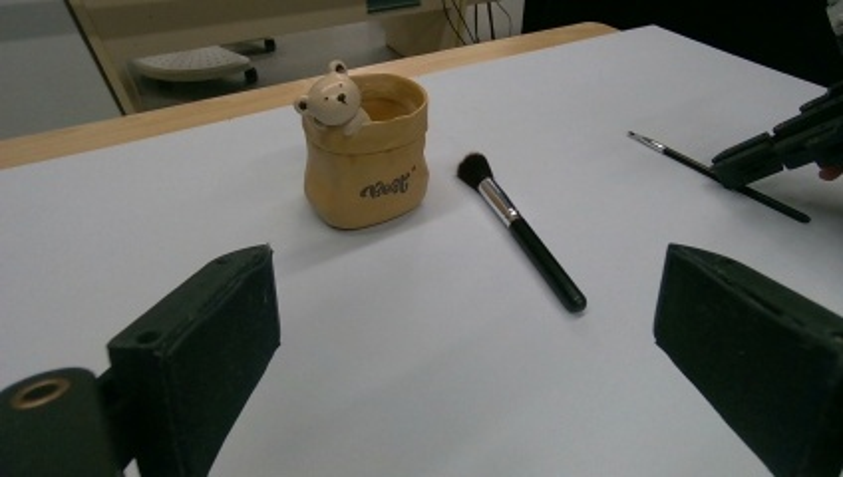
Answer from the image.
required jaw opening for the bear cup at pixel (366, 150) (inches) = 2.8
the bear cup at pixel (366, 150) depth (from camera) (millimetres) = 250
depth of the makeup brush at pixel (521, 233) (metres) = 0.279
